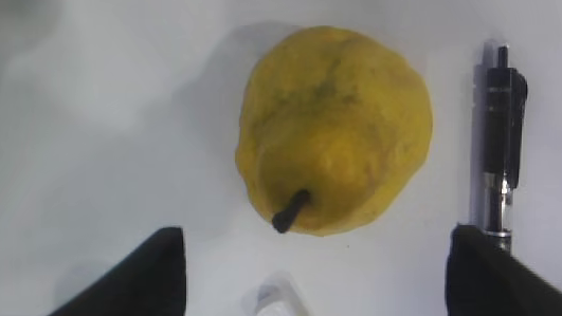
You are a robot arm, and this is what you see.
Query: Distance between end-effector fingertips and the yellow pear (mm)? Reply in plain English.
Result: The gap from the gripper tips to the yellow pear is around 34 millimetres.
